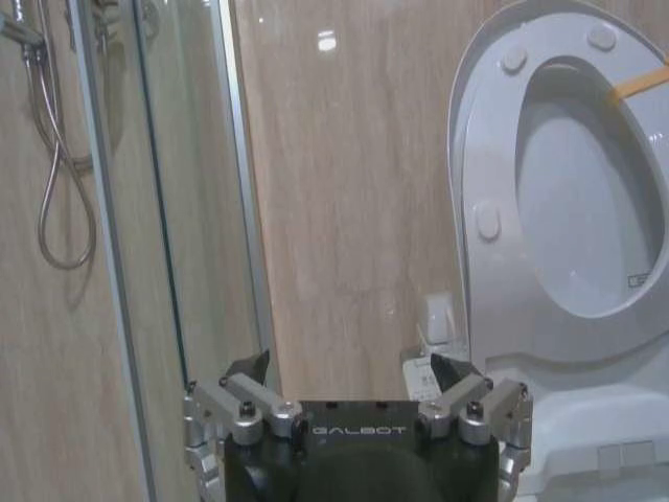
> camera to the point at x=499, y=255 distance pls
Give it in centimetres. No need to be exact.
50 cm.
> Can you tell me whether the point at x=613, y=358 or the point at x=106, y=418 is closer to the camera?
The point at x=613, y=358.
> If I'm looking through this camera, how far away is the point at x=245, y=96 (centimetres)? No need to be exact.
90 cm.
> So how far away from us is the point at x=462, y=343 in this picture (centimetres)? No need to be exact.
60 cm.
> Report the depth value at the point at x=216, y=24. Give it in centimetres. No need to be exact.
88 cm.
